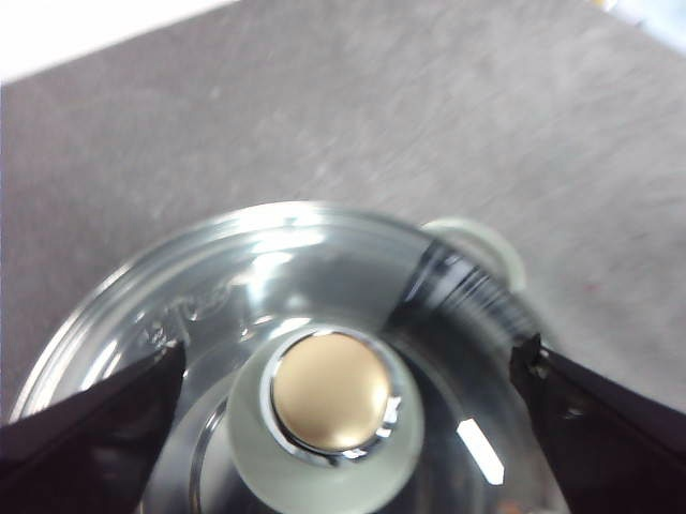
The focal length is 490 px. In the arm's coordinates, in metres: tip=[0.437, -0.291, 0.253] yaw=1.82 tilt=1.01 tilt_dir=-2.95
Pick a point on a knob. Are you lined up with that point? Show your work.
Knob: pixel (329, 394)
Where the gripper would land, going straight down: (341, 401)
Gap right in the image ~ -0.004 m
Gap up in the image ~ 0.003 m
Image right, in the arm's axes = (cos(yaw), sin(yaw)) = (cos(1.82), sin(1.82)) = (-0.247, 0.969)
Image up, in the arm's axes = (-sin(yaw), cos(yaw)) = (-0.969, -0.247)
Move = gap right * image right + gap up * image up = -0.004 * (-0.247, 0.969) + 0.003 * (-0.969, -0.247) = (-0.002, -0.005) m
New position = tip + move = (0.437, -0.291) + (-0.002, -0.005) = (0.435, -0.296) m
Length of the move = sqrt((-0.002)**2 + (-0.005)**2) = 0.005 m
Lined up (within 0.02 m)? 0.005 < 0.02, so yes
